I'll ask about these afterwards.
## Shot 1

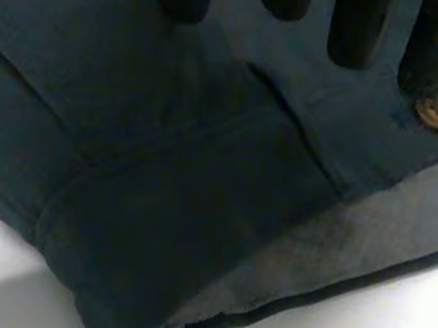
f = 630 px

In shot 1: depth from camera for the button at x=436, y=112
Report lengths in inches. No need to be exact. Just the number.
10
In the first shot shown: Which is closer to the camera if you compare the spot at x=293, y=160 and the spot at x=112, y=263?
spot at x=112, y=263
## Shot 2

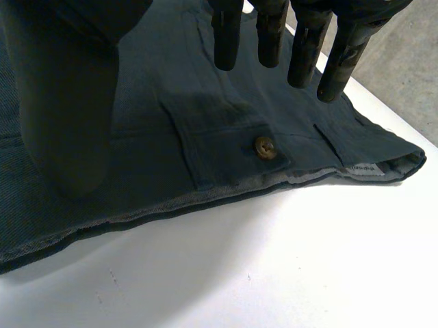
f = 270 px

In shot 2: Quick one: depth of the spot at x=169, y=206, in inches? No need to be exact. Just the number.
5
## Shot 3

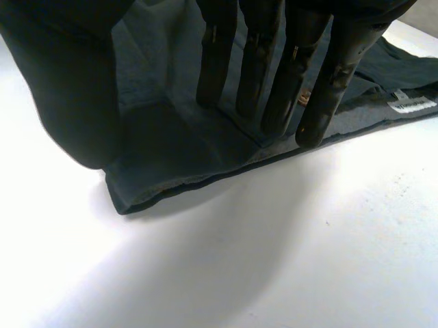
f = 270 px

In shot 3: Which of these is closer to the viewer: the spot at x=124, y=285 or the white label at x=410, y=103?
spot at x=124, y=285
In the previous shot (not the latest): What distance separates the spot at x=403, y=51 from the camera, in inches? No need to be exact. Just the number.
23
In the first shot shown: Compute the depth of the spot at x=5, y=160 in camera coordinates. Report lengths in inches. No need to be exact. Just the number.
6
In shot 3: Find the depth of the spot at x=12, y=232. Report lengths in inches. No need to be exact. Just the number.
4
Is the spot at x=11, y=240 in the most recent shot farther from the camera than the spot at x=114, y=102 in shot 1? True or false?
false
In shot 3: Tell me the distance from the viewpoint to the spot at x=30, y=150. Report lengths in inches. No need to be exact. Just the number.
6
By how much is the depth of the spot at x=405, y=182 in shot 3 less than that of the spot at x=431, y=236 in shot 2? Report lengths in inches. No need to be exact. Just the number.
3
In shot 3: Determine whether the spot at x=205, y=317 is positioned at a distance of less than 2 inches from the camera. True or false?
false
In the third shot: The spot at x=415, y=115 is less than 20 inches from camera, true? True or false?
true
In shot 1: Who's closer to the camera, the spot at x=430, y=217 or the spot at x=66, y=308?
spot at x=66, y=308
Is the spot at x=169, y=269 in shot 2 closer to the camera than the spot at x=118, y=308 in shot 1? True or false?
true
